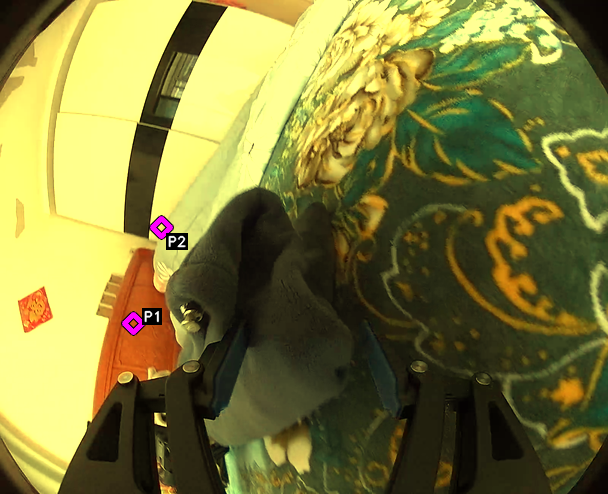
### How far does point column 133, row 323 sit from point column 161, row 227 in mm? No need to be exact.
977 mm

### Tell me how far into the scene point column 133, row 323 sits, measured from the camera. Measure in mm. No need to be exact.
1175 mm

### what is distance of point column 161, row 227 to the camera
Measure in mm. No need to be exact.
1818 mm

